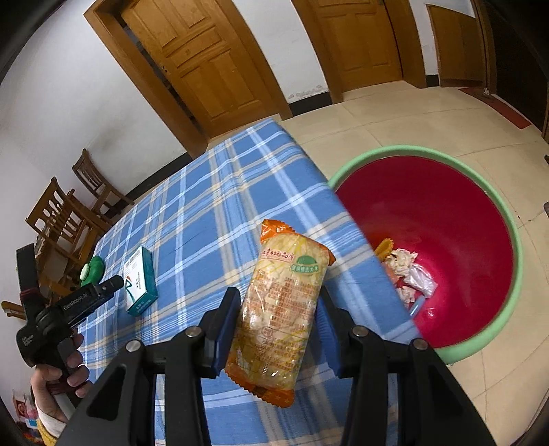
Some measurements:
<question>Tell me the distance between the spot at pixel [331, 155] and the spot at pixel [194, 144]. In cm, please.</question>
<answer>Roughly 127.4 cm.</answer>
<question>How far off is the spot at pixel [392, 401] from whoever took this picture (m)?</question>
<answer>Roughly 0.084 m from the viewpoint.</answer>
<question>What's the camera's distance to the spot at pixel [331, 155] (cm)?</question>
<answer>Looks like 108.5 cm.</answer>
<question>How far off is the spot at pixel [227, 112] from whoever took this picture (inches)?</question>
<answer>66.5 in, roughly.</answer>
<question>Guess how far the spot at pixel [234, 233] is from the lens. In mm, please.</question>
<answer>About 216 mm.</answer>
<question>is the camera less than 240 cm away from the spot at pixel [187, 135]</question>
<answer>yes</answer>
